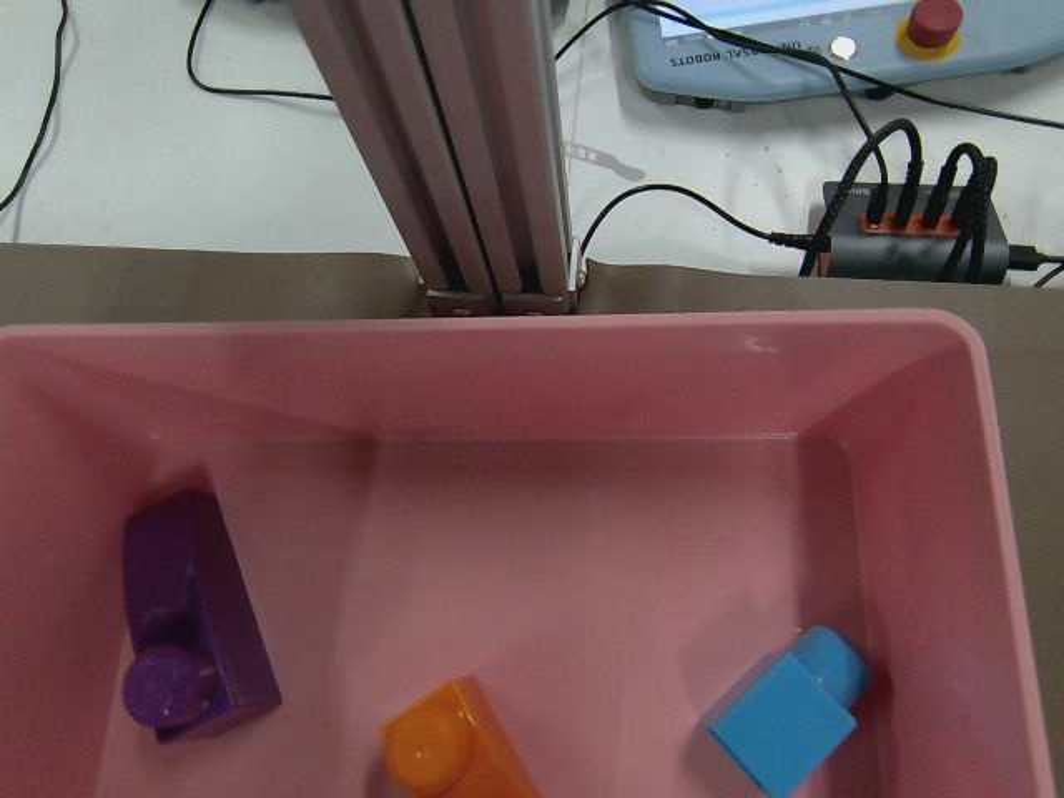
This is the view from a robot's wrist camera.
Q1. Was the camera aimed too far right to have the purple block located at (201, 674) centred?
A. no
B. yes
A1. B

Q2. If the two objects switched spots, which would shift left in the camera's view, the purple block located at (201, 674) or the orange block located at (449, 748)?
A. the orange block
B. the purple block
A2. A

